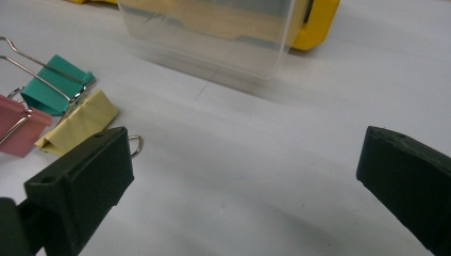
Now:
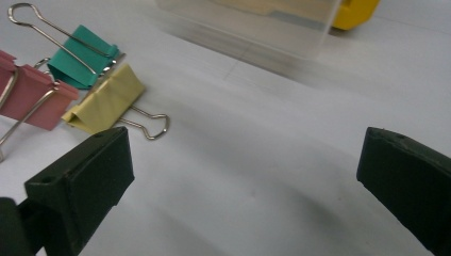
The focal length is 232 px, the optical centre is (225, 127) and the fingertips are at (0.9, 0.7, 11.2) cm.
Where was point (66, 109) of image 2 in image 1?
[39, 135]
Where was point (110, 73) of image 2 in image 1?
[82, 99]
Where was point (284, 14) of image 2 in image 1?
[249, 38]
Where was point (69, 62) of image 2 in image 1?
[43, 90]
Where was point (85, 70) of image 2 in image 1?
[60, 97]
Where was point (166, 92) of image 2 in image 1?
[139, 114]
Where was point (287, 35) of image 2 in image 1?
[253, 57]
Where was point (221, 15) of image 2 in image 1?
[192, 41]
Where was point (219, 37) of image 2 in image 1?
[190, 61]
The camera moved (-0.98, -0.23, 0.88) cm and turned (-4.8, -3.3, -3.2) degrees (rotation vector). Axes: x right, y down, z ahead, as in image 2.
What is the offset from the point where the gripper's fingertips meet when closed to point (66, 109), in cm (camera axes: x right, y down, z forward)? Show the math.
Same point in image 1: (39, 135)
Lens distortion: small
Without the rotation = (39, 135) rotated by (4.8, 3.3, 3.2) degrees = (60, 106)
Disparity in x = 60 − 66 = -6 px, too small to triangulate
Depth by eye ≈ 13.0 cm
Right of the camera = (x − centre x) × depth ÷ focal length = (66 − 225) × 13.0 ÷ 232 = -8.9 cm
Down from the camera = (y − centre y) × depth ÷ focal length = (109 − 127) × 13.0 ÷ 232 = -1.0 cm
From the fingertips = (right, down, depth) − fingertips = (-8.9, -1.0, 13.0) − (0.9, 0.7, 11.2) = (-9.8, -1.7, 1.8) cm
Between the fingers? no
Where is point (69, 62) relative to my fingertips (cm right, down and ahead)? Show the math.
Same point in image 1: (43, 90)
Lens distortion: small
Without the rotation = (43, 90) rotated by (4.8, 3.3, 3.2) degrees = (63, 62)
Disparity in x = 63 − 69 = -6 px, too small to triangulate
Depth by eye ≈ 14.0 cm
Right of the camera = (x − centre x) × depth ÷ focal length = (69 − 225) × 14.0 ÷ 232 = -9.4 cm
Down from the camera = (y − centre y) × depth ÷ focal length = (62 − 127) × 14.0 ÷ 232 = -3.9 cm
From the fingertips = (right, down, depth) − fingertips = (-9.4, -3.9, 14.0) − (0.9, 0.7, 11.2) = (-10.3, -4.6, 2.8) cm
Between the fingers? no
